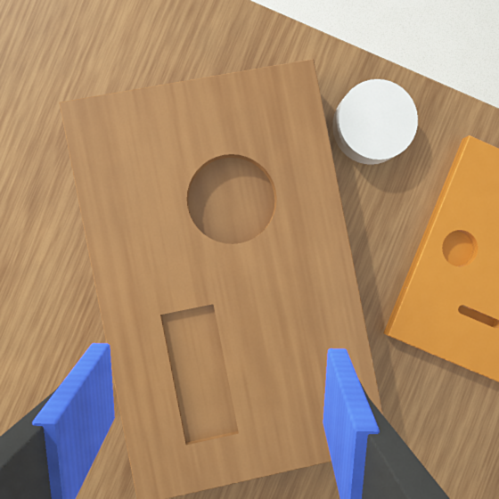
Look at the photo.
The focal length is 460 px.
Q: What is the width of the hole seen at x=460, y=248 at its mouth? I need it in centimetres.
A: 2.2 cm.
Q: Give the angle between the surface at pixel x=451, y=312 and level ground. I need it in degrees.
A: 0 degrees.
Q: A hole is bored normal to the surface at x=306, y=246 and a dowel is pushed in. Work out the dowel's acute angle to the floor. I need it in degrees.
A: 90 degrees.
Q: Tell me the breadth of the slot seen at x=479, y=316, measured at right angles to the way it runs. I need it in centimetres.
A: 0.5 cm.
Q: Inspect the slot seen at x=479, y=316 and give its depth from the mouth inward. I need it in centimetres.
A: 0.7 cm.
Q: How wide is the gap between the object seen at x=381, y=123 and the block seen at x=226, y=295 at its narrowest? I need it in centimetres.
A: 1.0 cm.
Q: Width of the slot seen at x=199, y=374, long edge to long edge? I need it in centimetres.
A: 2.9 cm.
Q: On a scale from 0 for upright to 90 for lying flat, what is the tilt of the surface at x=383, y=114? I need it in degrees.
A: 90 degrees.
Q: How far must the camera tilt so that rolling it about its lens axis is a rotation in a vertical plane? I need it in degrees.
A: 86 degrees.
